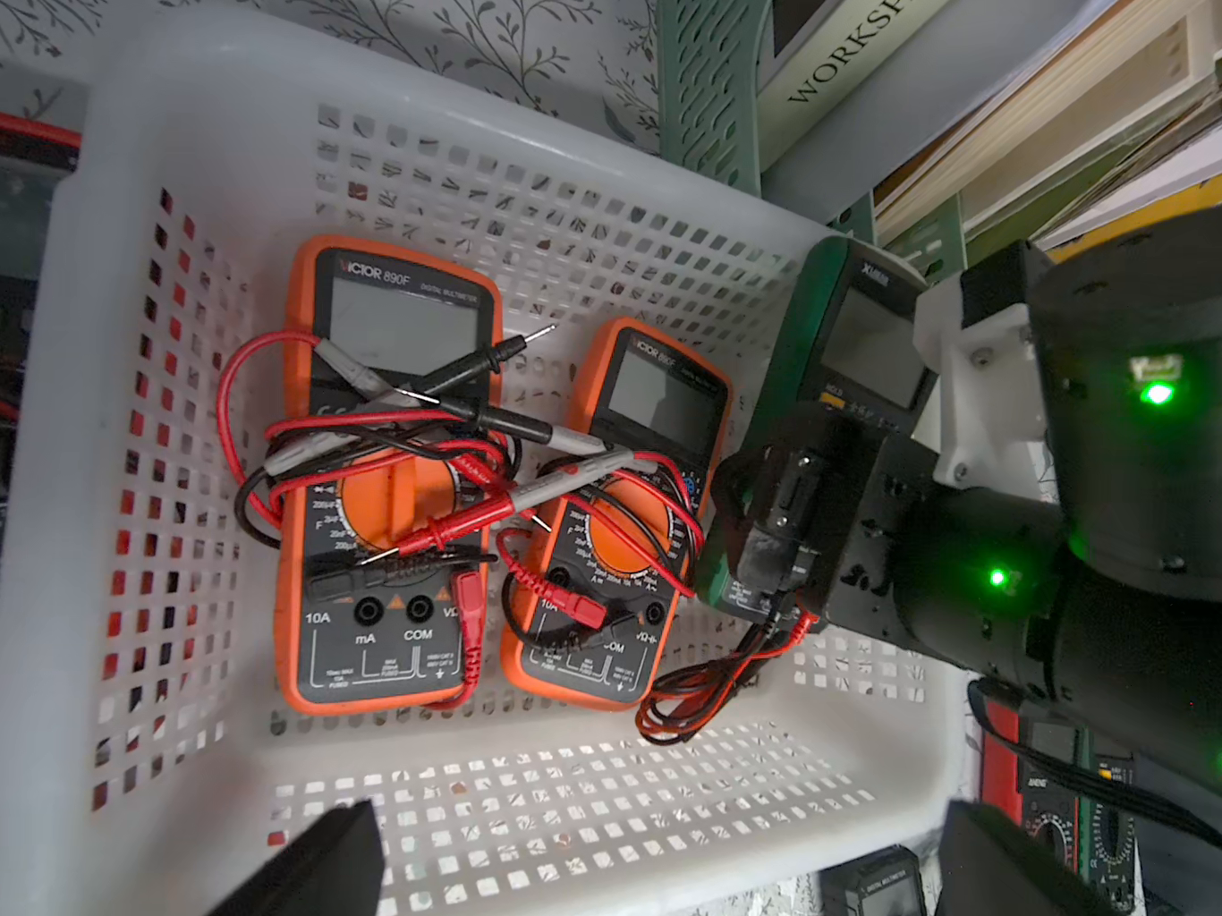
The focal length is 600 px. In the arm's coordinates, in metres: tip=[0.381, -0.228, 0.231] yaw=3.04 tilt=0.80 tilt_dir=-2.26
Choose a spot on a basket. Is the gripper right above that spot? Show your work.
Basket: at (262, 135)
Going straight down, the gripper lands at: (440, 694)
Error right in the image ≈ -0.073 m
Error up in the image ≈ 0.168 m
Image right, in the arm's axes = (cos(yaw), sin(yaw)) = (cos(3.04), sin(3.04)) = (-0.995, 0.101)
Image up, in the arm's axes = (-sin(yaw), cos(yaw)) = (-0.101, -0.995)
Move = error right * image right + error up * image up = -0.073 * (-0.995, 0.101) + 0.168 * (-0.101, -0.995) = (0.056, -0.175) m
New position = tip + move = (0.381, -0.228) + (0.056, -0.175) = (0.437, -0.403) m
Distance to move = sqrt(0.056^2 + (-0.175)^2) = 0.184 m
Lined up (within 0.02 m)? 0.184 >= 0.02, so no
